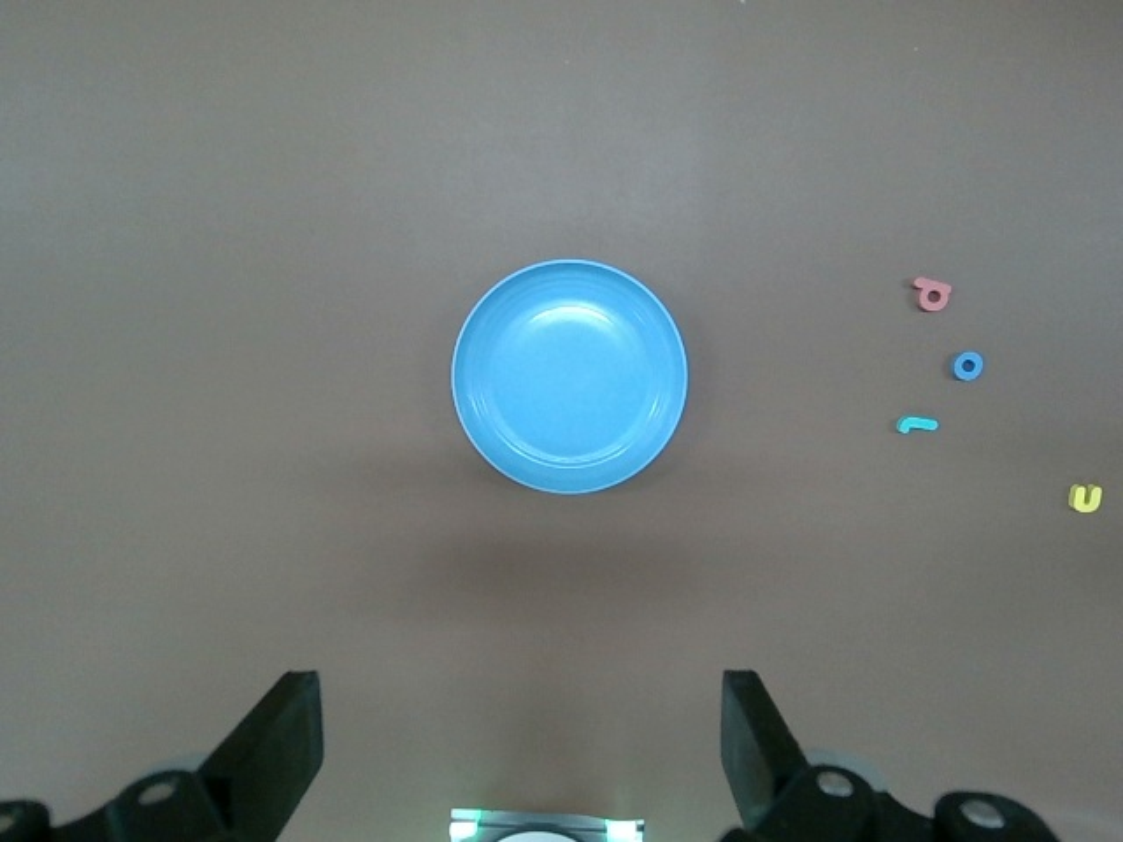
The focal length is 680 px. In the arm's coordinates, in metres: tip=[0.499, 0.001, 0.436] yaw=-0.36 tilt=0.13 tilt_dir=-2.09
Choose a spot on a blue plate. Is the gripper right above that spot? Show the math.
Blue plate: at (569, 376)
Spot straight below the gripper: (565, 390)
Gap right in the picture: about 0.004 m
Gap up in the picture: about 0.012 m
Picture right, in the arm's axes = (cos(yaw), sin(yaw)) = (cos(-0.36), sin(-0.36)) = (0.936, -0.352)
Picture up, in the arm's axes = (-sin(yaw), cos(yaw)) = (0.352, 0.936)
Move = gap right * picture right + gap up * picture up = 0.004 * (0.936, -0.352) + 0.012 * (0.352, 0.936) = (0.008, 0.010) m
Target = tip + move = (0.499, 0.001) + (0.008, 0.010) = (0.507, 0.011) m
Length of the move = sqrt(0.008^2 + 0.010^2) = 0.013 m
Lined up (within 0.02 m)? 0.013 < 0.02, so yes
